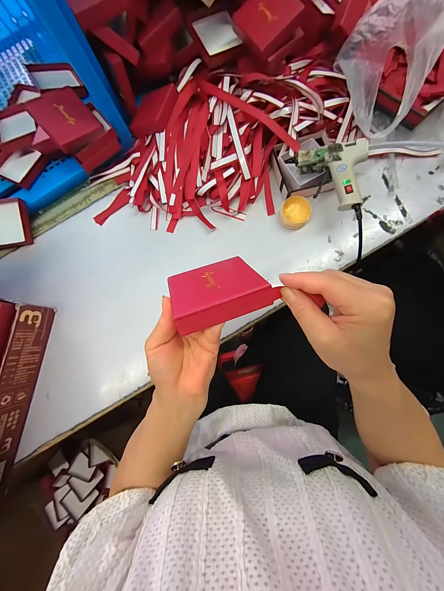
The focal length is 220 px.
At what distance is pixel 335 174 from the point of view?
364mm

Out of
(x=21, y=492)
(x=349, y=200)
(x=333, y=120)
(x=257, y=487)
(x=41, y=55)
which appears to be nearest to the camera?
(x=257, y=487)

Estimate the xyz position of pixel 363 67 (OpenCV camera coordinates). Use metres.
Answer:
(0.227, -0.366, 0.348)

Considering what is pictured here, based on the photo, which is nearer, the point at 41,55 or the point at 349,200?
the point at 349,200

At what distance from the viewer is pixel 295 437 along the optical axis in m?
0.279

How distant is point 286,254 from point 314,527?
0.351m

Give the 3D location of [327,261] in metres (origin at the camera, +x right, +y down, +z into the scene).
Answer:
(0.190, -0.062, 0.392)

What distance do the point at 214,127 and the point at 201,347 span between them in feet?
1.335

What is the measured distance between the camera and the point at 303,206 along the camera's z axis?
0.400m

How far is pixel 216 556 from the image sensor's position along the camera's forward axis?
0.164m

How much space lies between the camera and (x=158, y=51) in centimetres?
41.3

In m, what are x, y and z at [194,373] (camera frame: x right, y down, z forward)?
(-0.026, 0.075, 0.207)

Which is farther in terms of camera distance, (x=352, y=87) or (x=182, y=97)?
(x=182, y=97)

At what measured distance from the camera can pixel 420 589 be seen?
0.149m

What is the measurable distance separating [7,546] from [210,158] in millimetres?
1324

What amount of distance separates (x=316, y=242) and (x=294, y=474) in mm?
352

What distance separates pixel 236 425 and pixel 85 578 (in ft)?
0.772

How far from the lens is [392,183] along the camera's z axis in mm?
401

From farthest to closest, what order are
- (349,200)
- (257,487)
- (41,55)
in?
(41,55) → (349,200) → (257,487)

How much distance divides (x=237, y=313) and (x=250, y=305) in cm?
1.4

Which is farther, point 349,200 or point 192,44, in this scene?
point 192,44

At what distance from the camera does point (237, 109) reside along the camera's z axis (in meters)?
0.401

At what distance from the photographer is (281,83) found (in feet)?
1.335
